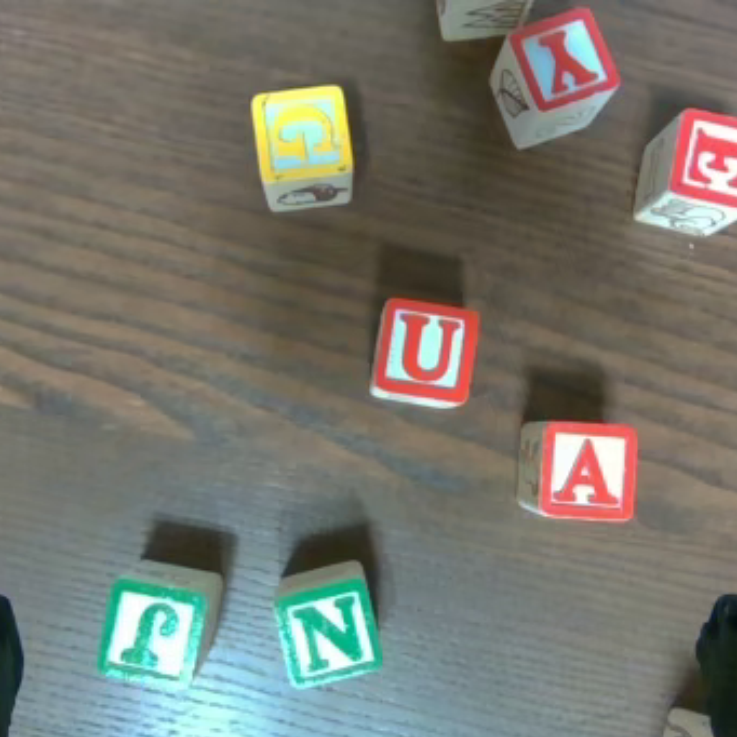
width of the green-lettered block at pixel x=327, y=619 in scene = 0.029 m
the green-lettered block at pixel x=327, y=619 camera distance = 0.216 m
